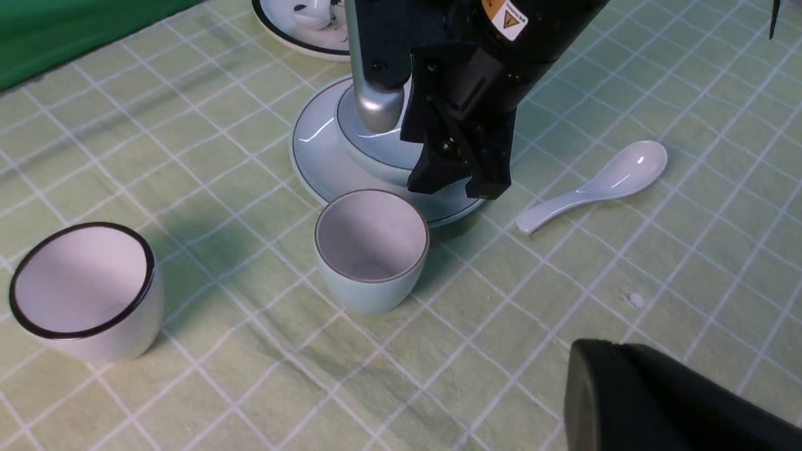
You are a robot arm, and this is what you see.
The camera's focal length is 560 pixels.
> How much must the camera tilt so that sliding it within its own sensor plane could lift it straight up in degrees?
55
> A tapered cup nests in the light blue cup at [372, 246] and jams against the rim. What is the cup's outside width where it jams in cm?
6.6
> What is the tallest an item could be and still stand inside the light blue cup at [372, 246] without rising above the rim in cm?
6.9
